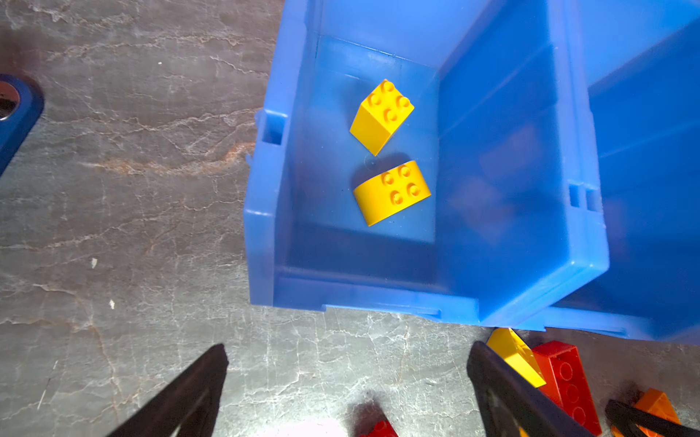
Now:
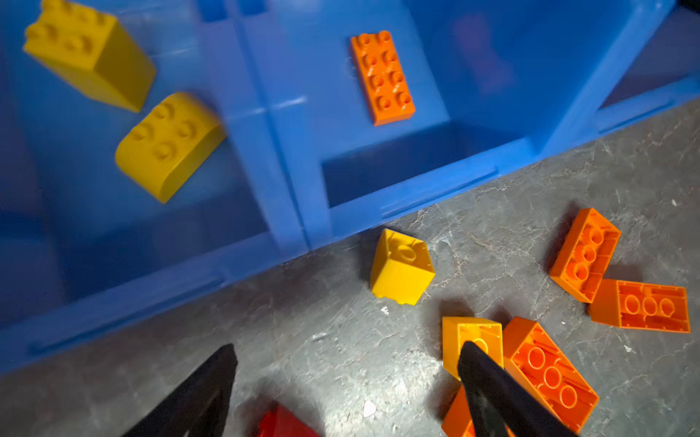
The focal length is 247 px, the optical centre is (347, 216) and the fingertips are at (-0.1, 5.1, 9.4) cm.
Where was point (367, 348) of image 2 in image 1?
[460, 411]
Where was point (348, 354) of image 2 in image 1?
[446, 408]
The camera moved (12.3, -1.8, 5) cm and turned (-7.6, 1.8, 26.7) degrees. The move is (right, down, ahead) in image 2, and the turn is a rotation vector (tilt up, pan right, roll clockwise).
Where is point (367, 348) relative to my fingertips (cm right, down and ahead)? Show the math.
Match in image 1: (460, 411)
Lens distortion: small
Corrected for the turn = (460, 411) rotated by (7.6, -1.8, -26.7) degrees = (505, 300)
Disparity in x = 505 - 367 = 138 px
Pixels from centre = 505 - 347 = 158 px
Depth = (focal length * move right - pixels from centre * move ahead) / disparity = (247 * 12.3 - 158 * 5) / 138 = (3038.1 - 790) / 138 = 2248.1 / 138 = 16.3 cm
Right of the camera ~ 1.3 cm
Down from the camera ~ 8.2 cm
Offset = (right, down, depth) - fingertips = (1.3, 8.2, 16.3) - (-0.1, 5.1, 9.4) = (1.4, 3.1, 6.9) cm
If I closed now, would that point be between the fingertips? no
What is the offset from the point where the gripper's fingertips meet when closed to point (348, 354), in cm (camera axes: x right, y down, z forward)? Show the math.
Match in image 1: (446, 408)
Lens distortion: small
Corrected for the turn = (446, 408) rotated by (7.6, -1.8, -26.7) degrees = (492, 303)
Disparity in x = 492 - 348 = 144 px
Pixels from centre = 492 - 347 = 145 px
Depth = (focal length * move right - pixels from centre * move ahead) / disparity = (247 * 12.3 - 145 * 5) / 144 = (3038.1 - 725) / 144 = 2313.1 / 144 = 16.1 cm
Right of the camera ~ 0.1 cm
Down from the camera ~ 8.4 cm
Offset = (right, down, depth) - fingertips = (0.1, 8.4, 16.1) - (-0.1, 5.1, 9.4) = (0.2, 3.3, 6.7) cm
If I closed now, would that point be between the fingertips? no
